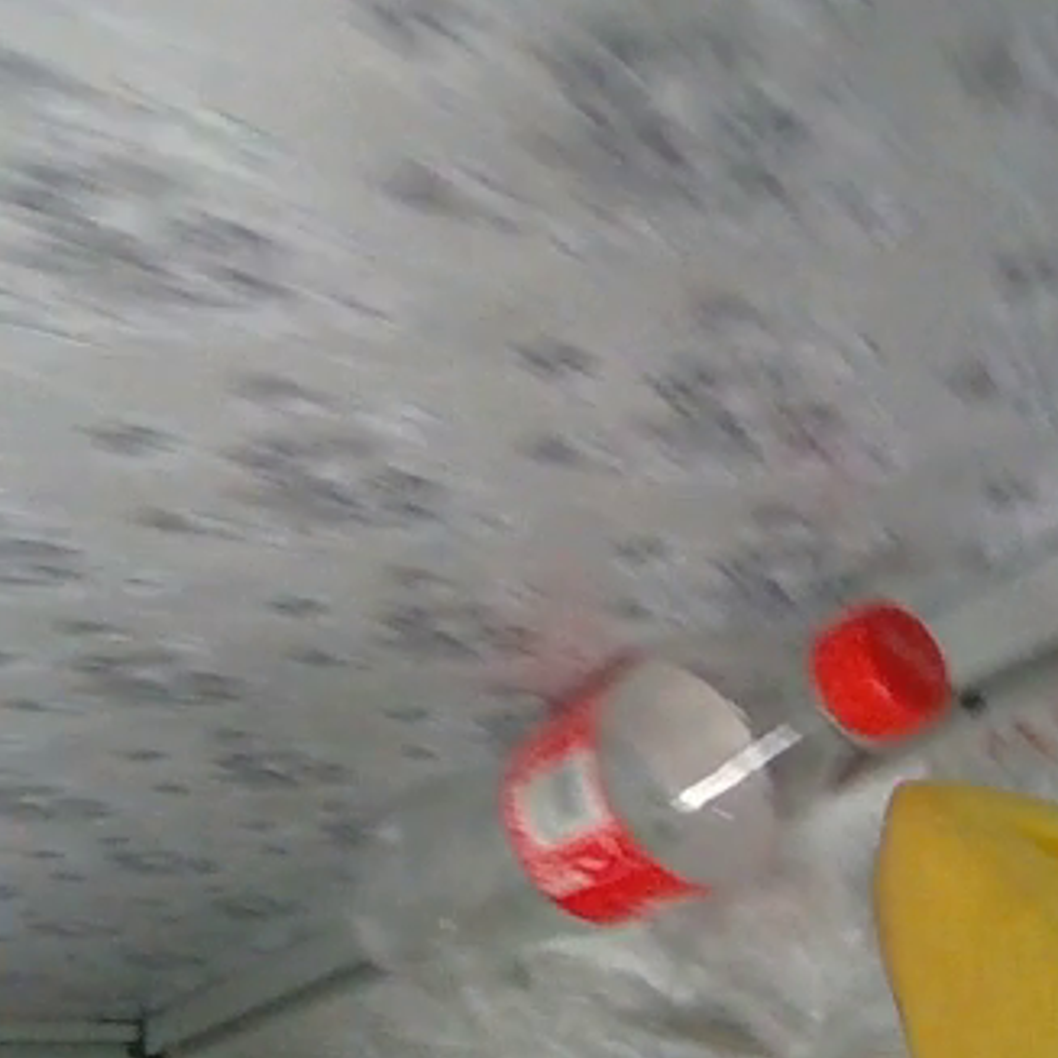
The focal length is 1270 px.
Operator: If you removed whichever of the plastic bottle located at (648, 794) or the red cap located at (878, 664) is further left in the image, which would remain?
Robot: the red cap
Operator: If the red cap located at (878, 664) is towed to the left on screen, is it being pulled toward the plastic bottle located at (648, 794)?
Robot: yes
